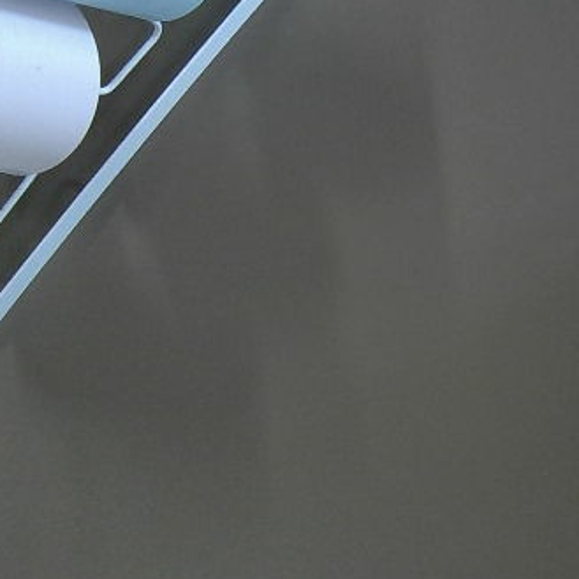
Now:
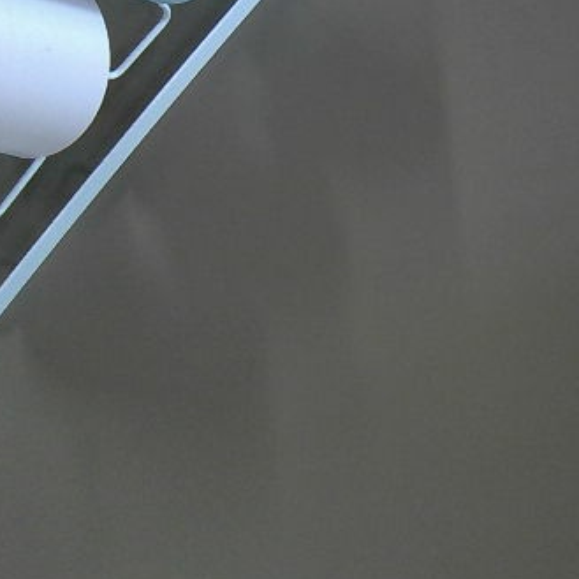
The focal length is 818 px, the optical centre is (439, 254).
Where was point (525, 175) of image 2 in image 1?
[514, 187]
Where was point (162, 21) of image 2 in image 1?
[153, 38]
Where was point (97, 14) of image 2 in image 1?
[87, 33]
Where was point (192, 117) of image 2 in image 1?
[184, 131]
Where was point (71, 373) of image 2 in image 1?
[63, 388]
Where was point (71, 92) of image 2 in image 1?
[61, 109]
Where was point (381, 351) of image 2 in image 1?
[372, 363]
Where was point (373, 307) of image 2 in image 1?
[365, 319]
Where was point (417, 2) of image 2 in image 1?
[407, 16]
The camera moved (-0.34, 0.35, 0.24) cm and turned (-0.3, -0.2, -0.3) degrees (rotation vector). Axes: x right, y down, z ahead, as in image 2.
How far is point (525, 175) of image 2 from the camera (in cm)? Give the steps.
Same point in image 1: (514, 187)
Lens distortion: small
With the camera's turn undone = (514, 187) rotated by (0.3, 0.2, 0.3) degrees = (517, 183)
Shift in x = 517 - 525 = -8 px, too small to triangulate
Estimated depth ≈ 38.4 cm
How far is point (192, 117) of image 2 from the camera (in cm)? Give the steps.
Same point in image 1: (184, 131)
Lens distortion: small
With the camera's turn undone = (184, 131) rotated by (0.3, 0.2, 0.3) degrees = (188, 125)
Shift in y = 125 - 117 = 8 px, too small to triangulate
Estimated depth ≈ 39.5 cm
